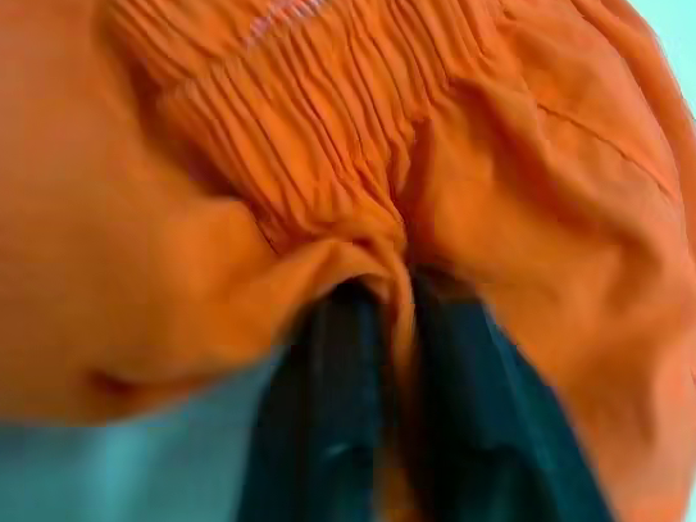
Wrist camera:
**Question:** Pixel (542, 398): more than 5.1 centimeters from the lens or not? True or false?
**Answer:** True

**Question:** In the actual world, pixel (269, 26) is how far from pixel (567, 98)? Report lengths in cm. No need to be exact.
**Answer:** Around 6 centimeters

**Question:** How long would a straight line from pixel (309, 114) to pixel (550, 157) be? Report lengths in cm. No need to be exact.
**Answer:** Around 4 centimeters

**Question:** What is the distance between the camera and pixel (447, 296)? Report lengths in cm. No need to be exact.
**Answer:** Around 7 centimeters

**Question:** Check whether pixel (269, 26) lies at a greater depth than pixel (567, 98). True or false?
**Answer:** False

**Question:** What's the straight distance from pixel (497, 30) over to pixel (542, 398)? Report lengths in cm. No need to be exact.
**Answer:** Around 7 centimeters

